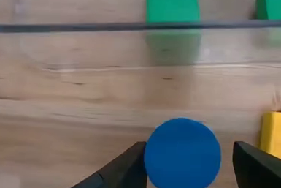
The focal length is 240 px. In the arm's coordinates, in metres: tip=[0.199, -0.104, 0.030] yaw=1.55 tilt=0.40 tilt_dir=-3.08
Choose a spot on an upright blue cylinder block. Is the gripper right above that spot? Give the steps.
Upright blue cylinder block: pixel (182, 157)
Spot straight below the gripper: (194, 150)
Error right in the image ≈ -0.005 m
Error up in the image ≈ 0.000 m
Image right, in the arm's axes = (cos(yaw), sin(yaw)) = (cos(1.55), sin(1.55)) = (0.021, 1.000)
Image up, in the arm's axes = (-sin(yaw), cos(yaw)) = (-1.000, 0.021)
Move = error right · image right + error up · image up = -0.005 · (0.021, 1.000) + 0.000 · (-1.000, 0.021) = (0.000, -0.005) m
New position = tip + move = (0.199, -0.104) + (0.000, -0.005) = (0.199, -0.109) m
Length of the move = √(0.000² + (-0.005)²) = 0.005 m
Lined up (within 0.02 m)? 0.005 < 0.02, so yes
